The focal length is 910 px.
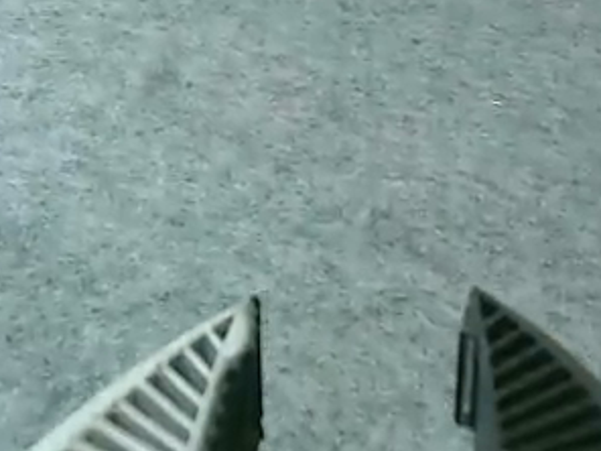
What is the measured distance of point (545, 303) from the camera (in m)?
0.297

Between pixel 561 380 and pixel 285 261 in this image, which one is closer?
pixel 561 380

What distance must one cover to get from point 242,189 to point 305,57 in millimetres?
83

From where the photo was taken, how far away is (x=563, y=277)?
1.004 ft

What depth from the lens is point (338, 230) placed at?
0.308 m

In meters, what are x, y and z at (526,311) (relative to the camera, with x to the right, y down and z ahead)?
(0.073, 0.028, 0.293)

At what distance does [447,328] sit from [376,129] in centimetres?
9.4

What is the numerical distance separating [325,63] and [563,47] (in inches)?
4.45

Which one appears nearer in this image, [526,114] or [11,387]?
[11,387]

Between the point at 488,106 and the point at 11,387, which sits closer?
the point at 11,387

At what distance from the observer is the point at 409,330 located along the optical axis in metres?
0.283

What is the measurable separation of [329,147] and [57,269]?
10.8cm

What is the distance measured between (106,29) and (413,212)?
5.79 inches

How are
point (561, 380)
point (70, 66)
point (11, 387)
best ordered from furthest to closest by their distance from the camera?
point (70, 66), point (11, 387), point (561, 380)

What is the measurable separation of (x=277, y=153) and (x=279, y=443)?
0.117 metres

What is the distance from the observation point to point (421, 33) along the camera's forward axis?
1.299ft

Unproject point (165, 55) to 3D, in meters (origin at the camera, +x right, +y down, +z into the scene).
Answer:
(-0.053, -0.067, 0.362)

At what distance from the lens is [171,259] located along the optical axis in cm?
29.1

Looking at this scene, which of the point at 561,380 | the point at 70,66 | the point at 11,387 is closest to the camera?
the point at 561,380

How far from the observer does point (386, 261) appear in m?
0.301

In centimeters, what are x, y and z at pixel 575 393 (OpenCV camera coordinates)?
(3.2, 2.0, 10.7)

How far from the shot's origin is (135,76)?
351mm

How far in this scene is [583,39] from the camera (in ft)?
1.341
